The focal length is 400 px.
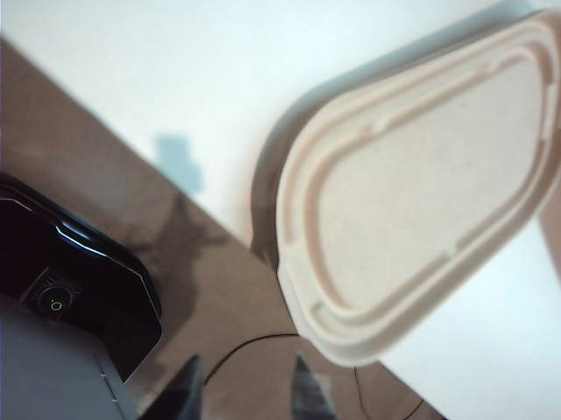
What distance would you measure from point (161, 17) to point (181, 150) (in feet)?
0.125

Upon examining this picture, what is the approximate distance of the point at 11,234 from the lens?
0.105m

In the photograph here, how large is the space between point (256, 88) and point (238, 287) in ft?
0.239

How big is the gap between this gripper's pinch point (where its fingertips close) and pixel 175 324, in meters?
0.056

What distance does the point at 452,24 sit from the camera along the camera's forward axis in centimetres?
17.5

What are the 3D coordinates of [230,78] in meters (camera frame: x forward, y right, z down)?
(0.129, -0.019, -0.043)

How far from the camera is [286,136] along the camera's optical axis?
0.146 meters

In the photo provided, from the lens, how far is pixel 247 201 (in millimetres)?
146

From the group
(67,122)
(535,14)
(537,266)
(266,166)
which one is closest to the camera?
(67,122)

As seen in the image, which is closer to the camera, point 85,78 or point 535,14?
point 85,78

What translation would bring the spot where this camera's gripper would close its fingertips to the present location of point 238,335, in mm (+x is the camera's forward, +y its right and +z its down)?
(65, -10, 12)

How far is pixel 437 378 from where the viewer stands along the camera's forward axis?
0.270 m

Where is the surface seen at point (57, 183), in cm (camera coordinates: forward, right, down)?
(10.8, -6.2, -0.8)

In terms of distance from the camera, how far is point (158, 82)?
0.385 feet

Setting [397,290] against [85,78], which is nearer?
[85,78]

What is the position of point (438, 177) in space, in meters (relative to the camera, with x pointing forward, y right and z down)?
(0.191, 0.072, -0.016)

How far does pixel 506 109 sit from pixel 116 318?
20.2 cm

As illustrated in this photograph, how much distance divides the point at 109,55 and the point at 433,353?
0.245 metres

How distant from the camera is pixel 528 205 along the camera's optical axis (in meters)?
0.247

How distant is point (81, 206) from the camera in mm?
113

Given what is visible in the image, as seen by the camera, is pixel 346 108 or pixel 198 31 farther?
pixel 346 108

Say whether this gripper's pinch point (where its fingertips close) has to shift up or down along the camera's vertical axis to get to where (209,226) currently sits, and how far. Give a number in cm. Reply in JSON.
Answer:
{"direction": "up", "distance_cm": 3.3}

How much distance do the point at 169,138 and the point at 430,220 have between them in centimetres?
13.5

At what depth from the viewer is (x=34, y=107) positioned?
0.101m

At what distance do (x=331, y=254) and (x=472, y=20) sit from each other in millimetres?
124

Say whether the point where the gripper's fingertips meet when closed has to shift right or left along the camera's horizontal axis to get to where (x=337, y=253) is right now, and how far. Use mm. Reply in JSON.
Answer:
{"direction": "right", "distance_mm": 31}

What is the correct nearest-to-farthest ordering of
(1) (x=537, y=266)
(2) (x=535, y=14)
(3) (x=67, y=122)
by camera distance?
(3) (x=67, y=122)
(2) (x=535, y=14)
(1) (x=537, y=266)
